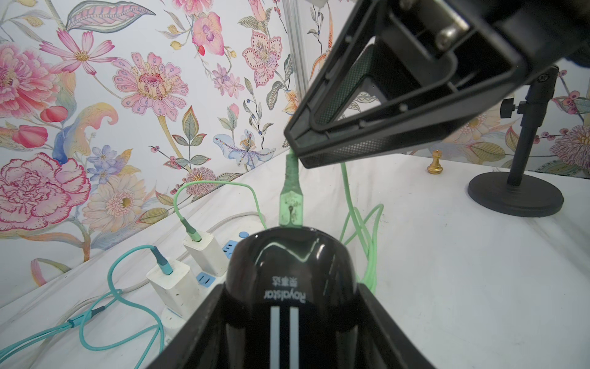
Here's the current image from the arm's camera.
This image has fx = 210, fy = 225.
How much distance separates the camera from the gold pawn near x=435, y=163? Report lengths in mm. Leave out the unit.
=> 460
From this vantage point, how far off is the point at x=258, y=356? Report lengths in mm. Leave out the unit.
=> 60
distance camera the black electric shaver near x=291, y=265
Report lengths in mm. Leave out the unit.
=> 70
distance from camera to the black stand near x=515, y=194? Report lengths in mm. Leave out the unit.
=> 342
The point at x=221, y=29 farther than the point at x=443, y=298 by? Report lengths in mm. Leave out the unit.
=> 340
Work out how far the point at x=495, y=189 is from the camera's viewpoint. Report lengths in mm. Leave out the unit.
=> 362
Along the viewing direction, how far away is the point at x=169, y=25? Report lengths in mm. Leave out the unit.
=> 500
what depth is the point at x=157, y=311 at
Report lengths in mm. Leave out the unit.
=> 306
